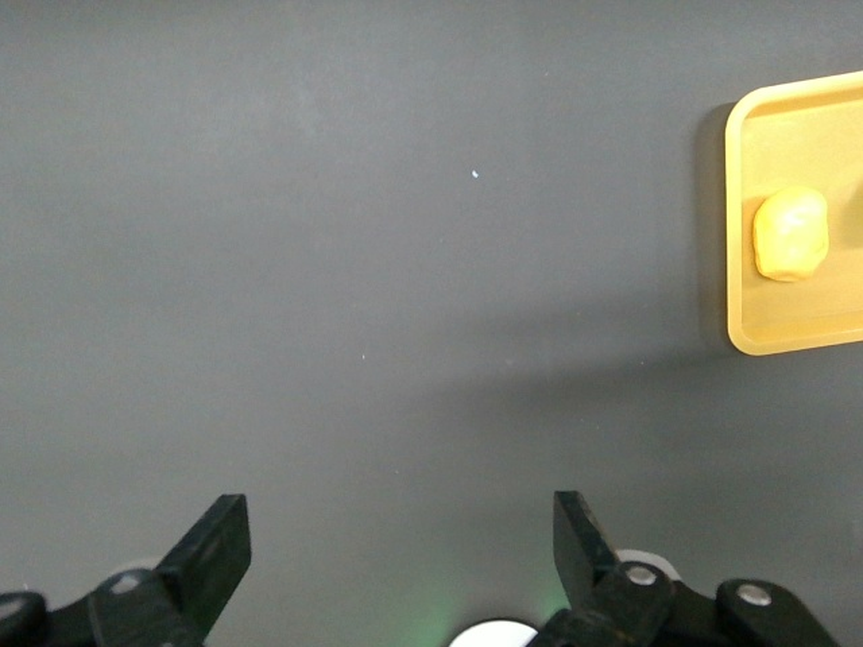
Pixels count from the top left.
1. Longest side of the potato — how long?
3.6 inches.
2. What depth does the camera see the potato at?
19.7 inches.
